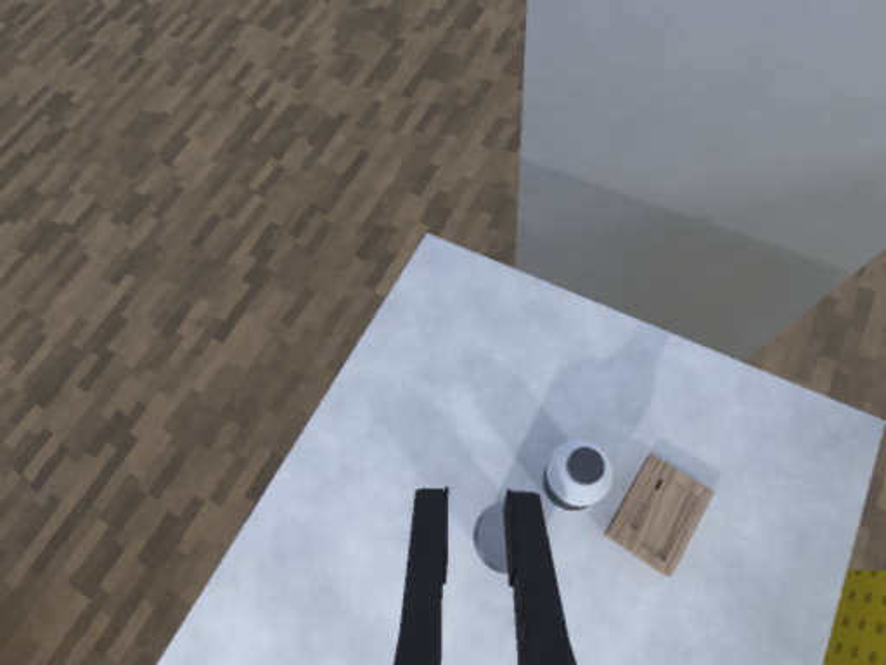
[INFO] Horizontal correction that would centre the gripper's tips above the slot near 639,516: 5.5 inches
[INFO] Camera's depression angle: 66 degrees
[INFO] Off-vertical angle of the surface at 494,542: 90 degrees
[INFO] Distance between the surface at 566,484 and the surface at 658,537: 5.3 inches
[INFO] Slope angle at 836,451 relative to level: 0 degrees
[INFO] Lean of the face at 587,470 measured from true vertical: 90 degrees
